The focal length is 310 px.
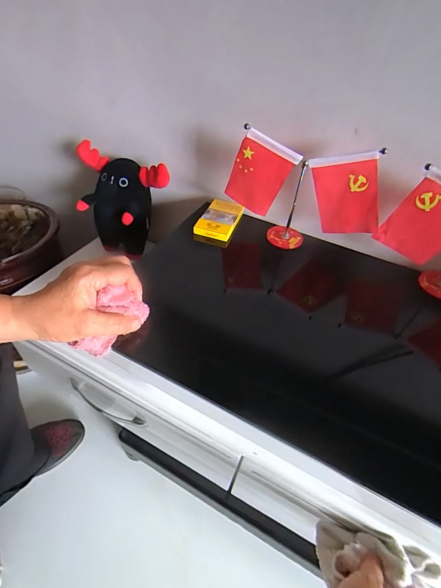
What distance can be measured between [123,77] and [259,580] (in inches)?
33.85

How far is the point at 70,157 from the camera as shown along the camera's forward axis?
66.5 cm

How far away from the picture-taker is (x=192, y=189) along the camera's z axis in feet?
1.902

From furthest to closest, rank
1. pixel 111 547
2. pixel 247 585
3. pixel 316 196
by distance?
pixel 111 547, pixel 247 585, pixel 316 196

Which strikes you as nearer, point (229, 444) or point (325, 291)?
point (229, 444)

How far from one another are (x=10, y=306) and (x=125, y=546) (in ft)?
1.701

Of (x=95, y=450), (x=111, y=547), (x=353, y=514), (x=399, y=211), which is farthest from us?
(x=95, y=450)

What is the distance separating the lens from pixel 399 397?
2.258ft

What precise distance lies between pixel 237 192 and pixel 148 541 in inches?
24.80

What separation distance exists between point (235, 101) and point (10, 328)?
1.430 feet

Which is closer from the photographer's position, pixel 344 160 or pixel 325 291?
pixel 344 160

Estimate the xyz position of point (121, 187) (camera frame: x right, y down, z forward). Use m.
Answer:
(-0.180, -0.195, 0.555)

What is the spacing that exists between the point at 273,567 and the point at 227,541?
0.083m

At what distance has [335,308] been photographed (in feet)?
1.831

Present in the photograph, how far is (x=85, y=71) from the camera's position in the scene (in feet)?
1.712

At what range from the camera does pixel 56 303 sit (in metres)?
0.287

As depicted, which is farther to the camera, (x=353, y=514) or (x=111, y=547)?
(x=111, y=547)

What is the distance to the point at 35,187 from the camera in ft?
2.565

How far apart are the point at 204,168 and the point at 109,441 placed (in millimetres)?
578

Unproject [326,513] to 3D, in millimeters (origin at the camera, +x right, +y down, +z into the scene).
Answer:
(132, 273, 388)

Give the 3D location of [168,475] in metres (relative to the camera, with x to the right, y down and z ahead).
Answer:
(-0.094, 0.327, 0.555)

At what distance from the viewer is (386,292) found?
0.507 m

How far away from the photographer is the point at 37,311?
0.929ft
